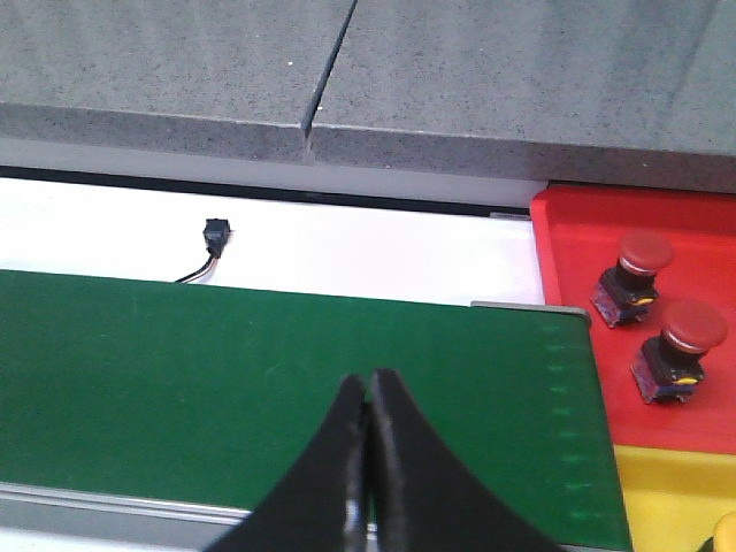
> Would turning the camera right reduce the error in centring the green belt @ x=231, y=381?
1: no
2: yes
1
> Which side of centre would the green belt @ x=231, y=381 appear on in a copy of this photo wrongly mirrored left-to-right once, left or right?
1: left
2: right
2
